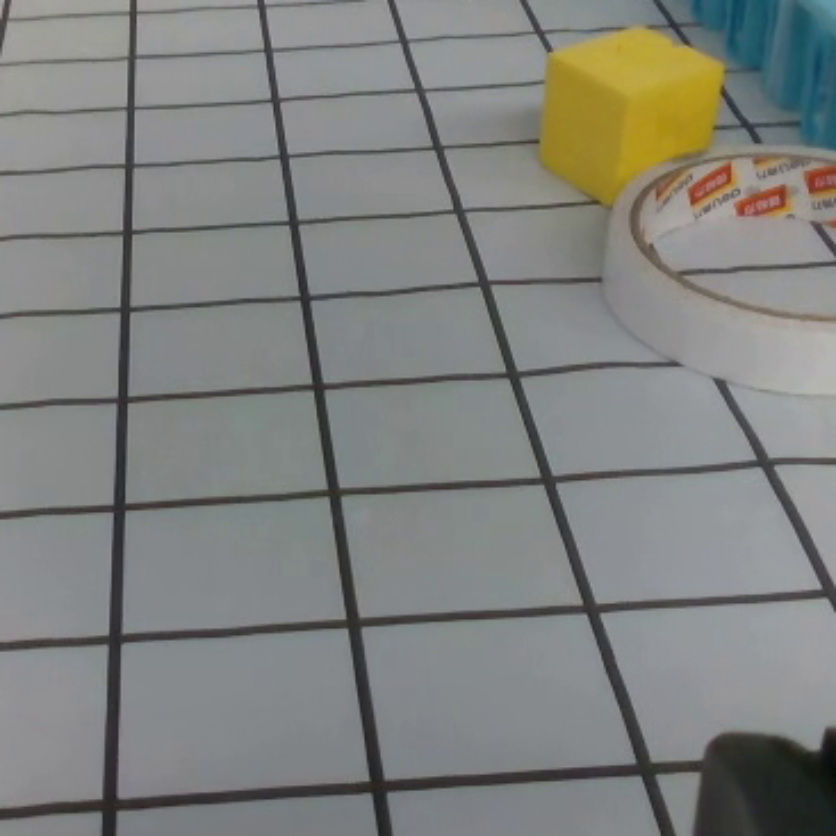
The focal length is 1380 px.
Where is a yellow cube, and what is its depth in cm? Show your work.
Location: (634, 112)
Endpoints: (543, 108), (713, 126)
Size in pixels = √((713 − 543)² + (126 − 108)²) = 171 px
Actual size ≈ 5.0 cm
Distance from the camera = focal length × actual size ÷ size in pixels = 1380 × 5.0 ÷ 171 = 40.4 cm
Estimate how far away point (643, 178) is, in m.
0.392
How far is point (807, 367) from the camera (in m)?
0.339
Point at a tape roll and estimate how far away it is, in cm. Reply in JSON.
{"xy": [784, 263], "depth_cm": 39.1}
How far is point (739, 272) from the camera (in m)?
0.388
